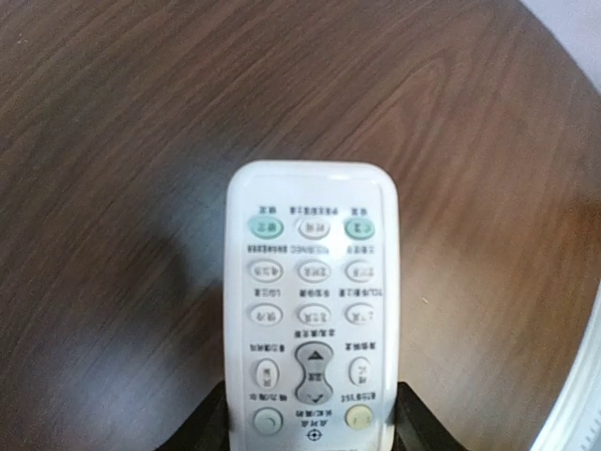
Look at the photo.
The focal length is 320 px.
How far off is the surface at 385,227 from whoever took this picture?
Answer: 8.4 centimeters, roughly.
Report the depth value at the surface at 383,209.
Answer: Its depth is about 8.5 centimeters.
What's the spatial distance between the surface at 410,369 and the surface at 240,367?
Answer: It comes to 13.5 centimeters.
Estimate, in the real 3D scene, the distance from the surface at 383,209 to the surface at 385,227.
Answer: It comes to 0.5 centimeters.
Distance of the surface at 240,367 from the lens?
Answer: Depth: 7.6 centimeters.
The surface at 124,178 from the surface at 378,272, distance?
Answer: My estimate is 14.7 centimeters.
